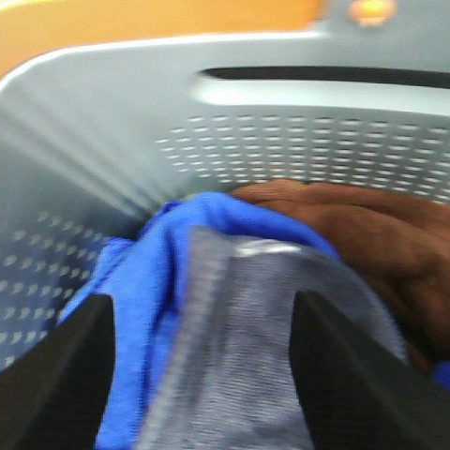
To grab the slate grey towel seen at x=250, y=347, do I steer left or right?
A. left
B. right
B
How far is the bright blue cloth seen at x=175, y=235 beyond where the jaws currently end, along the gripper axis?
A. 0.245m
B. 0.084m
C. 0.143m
B
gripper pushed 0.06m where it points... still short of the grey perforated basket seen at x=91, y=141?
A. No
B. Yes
B
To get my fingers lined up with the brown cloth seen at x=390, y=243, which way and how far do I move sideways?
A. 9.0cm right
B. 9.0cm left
A
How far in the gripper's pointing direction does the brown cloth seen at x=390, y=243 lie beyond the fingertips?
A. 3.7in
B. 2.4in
A
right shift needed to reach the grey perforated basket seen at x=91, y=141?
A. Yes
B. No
B
